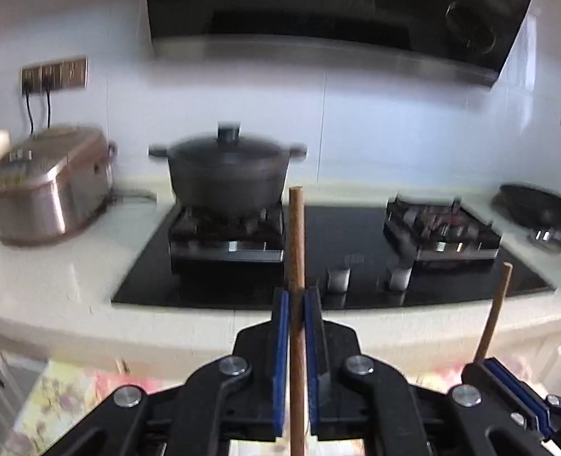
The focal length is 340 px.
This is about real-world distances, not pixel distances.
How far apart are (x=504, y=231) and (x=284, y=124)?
0.660 m

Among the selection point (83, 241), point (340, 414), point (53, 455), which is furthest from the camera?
point (83, 241)

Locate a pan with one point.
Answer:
(536,199)

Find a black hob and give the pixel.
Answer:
[331, 261]

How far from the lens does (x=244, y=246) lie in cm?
61.8

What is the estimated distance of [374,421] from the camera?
0.064m

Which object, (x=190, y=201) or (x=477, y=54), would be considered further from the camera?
(x=477, y=54)

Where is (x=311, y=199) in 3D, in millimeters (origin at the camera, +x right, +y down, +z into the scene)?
(82, -75, 911)

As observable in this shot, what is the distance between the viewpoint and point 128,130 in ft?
2.857

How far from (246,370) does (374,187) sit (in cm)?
93.3

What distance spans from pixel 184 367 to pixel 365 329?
0.821 feet

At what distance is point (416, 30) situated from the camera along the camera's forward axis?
2.158 feet

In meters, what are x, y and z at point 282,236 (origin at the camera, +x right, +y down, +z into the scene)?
(0.003, 0.015, 0.619)

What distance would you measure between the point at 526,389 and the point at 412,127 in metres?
0.898

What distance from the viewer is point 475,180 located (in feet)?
3.181

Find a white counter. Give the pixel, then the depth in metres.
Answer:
(20, 294), 0.454 metres

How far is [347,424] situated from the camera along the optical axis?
0.068 meters

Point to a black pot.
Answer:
(225,177)

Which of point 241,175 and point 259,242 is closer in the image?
point 241,175

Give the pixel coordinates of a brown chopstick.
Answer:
(296, 249)

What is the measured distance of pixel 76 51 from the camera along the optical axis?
763 mm

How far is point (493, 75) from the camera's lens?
2.387 ft
